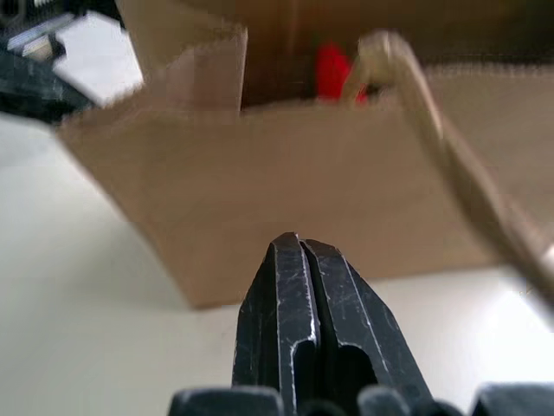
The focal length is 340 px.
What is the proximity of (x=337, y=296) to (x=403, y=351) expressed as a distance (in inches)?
0.57

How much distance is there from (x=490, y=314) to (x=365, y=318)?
15.9 centimetres

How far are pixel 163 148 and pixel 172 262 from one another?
2.14 inches

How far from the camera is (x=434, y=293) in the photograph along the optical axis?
0.614 feet

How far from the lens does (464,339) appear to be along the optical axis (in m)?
0.175

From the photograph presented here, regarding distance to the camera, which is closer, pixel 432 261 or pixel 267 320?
pixel 267 320

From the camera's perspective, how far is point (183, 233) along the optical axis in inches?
4.76

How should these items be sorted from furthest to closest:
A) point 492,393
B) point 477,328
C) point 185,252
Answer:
point 477,328 > point 185,252 > point 492,393

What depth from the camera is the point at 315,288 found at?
0.224 ft

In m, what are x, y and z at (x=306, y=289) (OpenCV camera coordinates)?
(0.007, 0.016, 0.066)

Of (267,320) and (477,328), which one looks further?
(477,328)

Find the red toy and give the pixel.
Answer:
(333, 70)

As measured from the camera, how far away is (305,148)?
0.340 feet

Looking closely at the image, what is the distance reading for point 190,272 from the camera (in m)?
0.140

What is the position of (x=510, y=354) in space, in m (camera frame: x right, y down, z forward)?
(0.120, 0.074, 0.171)

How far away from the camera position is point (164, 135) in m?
0.091

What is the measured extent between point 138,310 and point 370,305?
0.155 meters

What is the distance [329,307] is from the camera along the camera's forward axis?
62mm

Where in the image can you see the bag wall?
(260,173)
